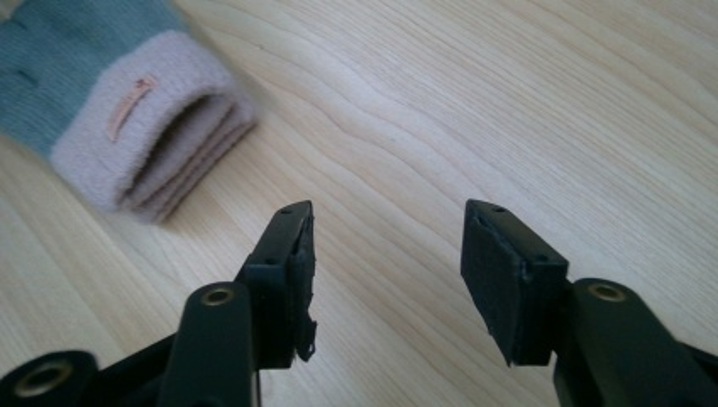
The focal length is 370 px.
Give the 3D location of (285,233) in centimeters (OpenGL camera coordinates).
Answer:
(-1.7, -0.7, -8.5)

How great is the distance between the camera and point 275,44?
201 millimetres

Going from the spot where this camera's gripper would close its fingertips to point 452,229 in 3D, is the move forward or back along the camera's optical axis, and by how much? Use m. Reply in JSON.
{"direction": "forward", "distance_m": 0.054}

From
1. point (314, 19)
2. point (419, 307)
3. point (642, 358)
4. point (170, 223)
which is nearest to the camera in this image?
point (642, 358)

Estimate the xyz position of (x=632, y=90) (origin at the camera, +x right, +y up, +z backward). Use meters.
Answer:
(0.131, 0.054, -0.175)

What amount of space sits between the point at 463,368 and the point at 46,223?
21.3 centimetres

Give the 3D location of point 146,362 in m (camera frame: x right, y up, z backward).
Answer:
(-0.036, -0.027, -0.063)

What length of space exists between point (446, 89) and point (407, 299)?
0.104 metres

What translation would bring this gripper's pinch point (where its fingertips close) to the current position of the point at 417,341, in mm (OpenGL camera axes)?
(16, -52, -43)

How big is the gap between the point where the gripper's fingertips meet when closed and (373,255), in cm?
5.7

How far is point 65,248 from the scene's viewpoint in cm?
18.2

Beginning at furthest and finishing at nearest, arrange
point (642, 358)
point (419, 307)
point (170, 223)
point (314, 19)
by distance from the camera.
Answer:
point (314, 19) > point (170, 223) > point (419, 307) > point (642, 358)

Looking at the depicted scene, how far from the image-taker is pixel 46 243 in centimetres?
18.3

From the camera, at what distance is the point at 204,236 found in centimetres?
17.6

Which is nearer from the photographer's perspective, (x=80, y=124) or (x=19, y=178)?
(x=80, y=124)

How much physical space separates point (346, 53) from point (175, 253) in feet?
0.436

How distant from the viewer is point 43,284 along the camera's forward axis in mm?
178

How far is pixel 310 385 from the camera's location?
15.5cm

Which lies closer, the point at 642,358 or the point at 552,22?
the point at 642,358

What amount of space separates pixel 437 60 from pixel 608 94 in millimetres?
83

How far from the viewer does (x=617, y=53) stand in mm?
180

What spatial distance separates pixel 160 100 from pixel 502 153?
0.151 meters

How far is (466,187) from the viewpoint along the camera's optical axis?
0.560ft

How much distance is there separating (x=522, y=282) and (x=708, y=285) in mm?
140

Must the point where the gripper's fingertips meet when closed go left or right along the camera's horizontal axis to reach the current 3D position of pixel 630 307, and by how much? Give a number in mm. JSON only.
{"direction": "right", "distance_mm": 38}

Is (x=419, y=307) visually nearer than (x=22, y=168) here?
Yes

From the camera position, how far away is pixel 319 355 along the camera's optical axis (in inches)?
6.21
